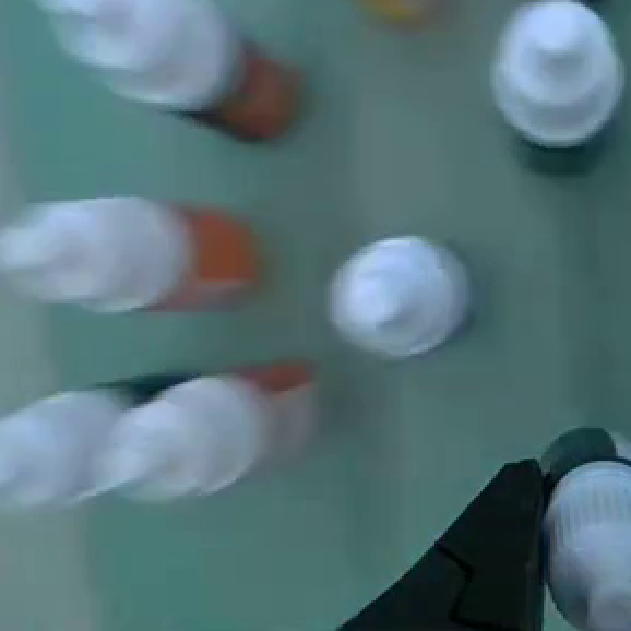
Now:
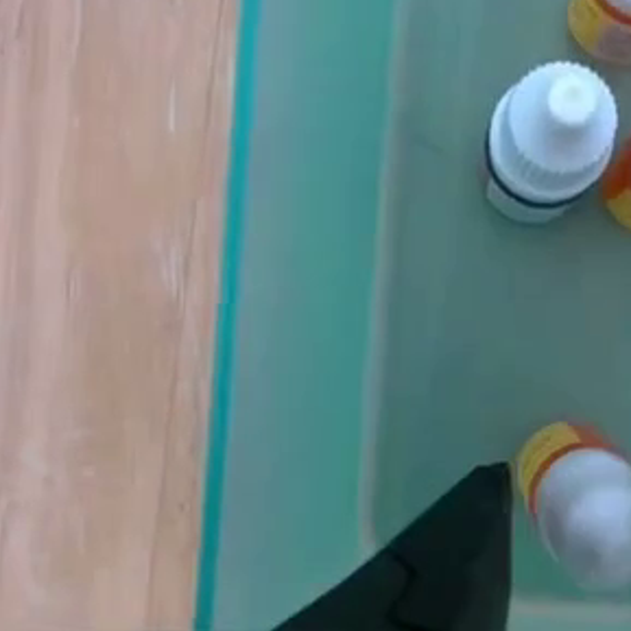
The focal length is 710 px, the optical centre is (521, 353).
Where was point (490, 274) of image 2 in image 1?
[176, 539]
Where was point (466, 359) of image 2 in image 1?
[177, 614]
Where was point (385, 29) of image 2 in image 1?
[37, 360]
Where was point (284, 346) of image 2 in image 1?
out of view
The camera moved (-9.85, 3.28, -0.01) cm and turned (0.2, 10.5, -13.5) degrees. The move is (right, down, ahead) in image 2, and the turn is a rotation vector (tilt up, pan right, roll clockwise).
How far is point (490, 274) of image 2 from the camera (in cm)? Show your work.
Match in image 1: (176, 539)
Lens distortion: small
Corrected for the turn = (176, 539) rotated by (-0.2, -10.5, 13.5) degrees = (-43, 452)
Parallax in x = -43 - 490 = -533 px
Pixels from centre = -43 - 521 = -564 px
Depth = (focal length * move right - pixels from centre * move ahead) / parallax = (710 * (-9.85) - (-564) * (-0.01)) / (-533) = (-6993.5 - 5.64) / (-533) = -6999.14 / (-533) = 13.1 cm
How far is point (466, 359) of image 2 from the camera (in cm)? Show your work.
Match in image 1: (177, 614)
Lens distortion: small
Corrected for the turn = (177, 614) rotated by (-0.2, -10.5, 13.5) degrees = (-63, 535)
Parallax in x = -63 - 466 = -529 px
Pixels from centre = -63 - 521 = -584 px
Depth = (focal length * move right - pixels from centre * move ahead) / parallax = (710 * (-9.85) - (-584) * (-0.01)) / (-529) = (-6993.5 - 5.84) / (-529) = -6999.34 / (-529) = 13.2 cm
